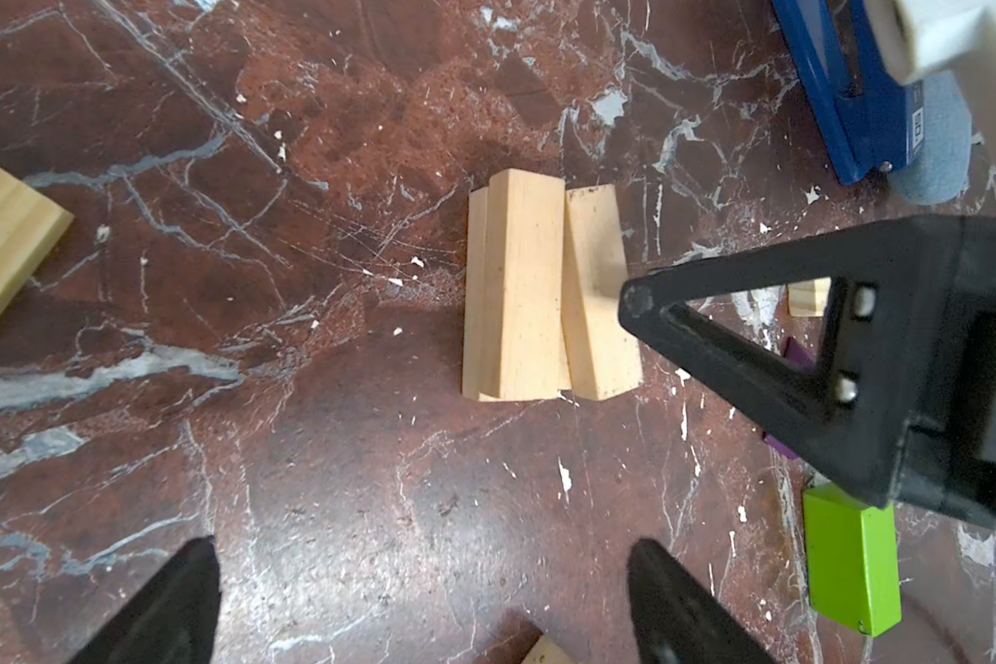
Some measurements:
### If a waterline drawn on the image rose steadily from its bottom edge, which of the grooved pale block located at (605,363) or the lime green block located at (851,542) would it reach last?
the grooved pale block

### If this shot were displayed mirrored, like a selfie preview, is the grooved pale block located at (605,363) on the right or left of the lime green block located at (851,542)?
right

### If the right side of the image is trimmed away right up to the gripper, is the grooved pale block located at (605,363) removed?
yes

